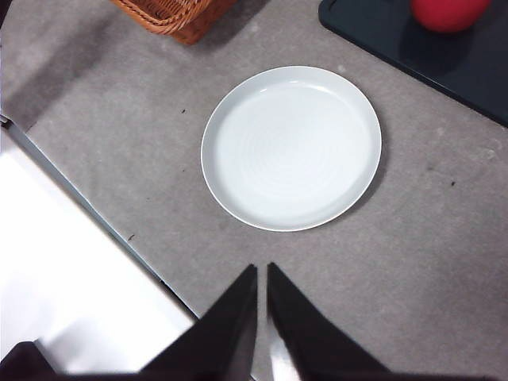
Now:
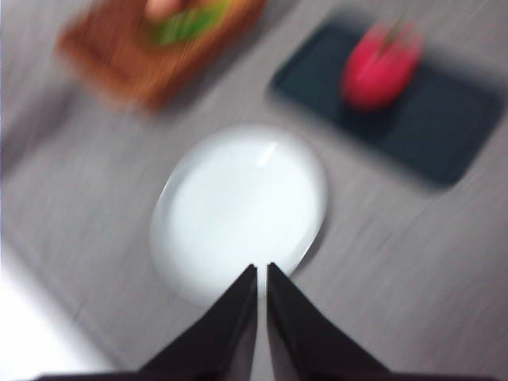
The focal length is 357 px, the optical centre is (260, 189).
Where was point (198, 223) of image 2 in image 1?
[244, 161]
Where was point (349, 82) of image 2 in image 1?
[419, 1]
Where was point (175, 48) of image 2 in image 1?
out of view
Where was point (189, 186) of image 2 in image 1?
[233, 121]
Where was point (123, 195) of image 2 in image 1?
[165, 131]
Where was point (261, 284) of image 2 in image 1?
[310, 225]
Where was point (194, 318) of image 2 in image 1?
[241, 256]
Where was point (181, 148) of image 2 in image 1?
[224, 81]
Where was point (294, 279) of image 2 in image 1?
[345, 221]
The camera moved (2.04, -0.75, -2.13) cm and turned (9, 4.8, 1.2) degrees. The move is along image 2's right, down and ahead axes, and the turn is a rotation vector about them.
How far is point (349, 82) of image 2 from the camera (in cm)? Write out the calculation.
Same point in image 1: (419, 1)
Lens distortion: small
Corrected for the turn = (419, 1) rotated by (-9, -4.8, -1.2) degrees = (372, 70)
Shift in x = 372 − 349 = 23 px
Pixels from centre = 372 − 260 = 112 px
Depth = (focal length × move right − pixels from centre × move ahead) ÷ shift = (357 × 2.04 − 112 × (-2.13)) ÷ 23 = (728.28 − (-238.56)) ÷ 23 = 966.84 ÷ 23 = 42.0 cm
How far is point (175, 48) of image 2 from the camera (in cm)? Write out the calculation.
Same point in image 1: out of view, so can't triangulate
Depth ≈ 53.7 cm
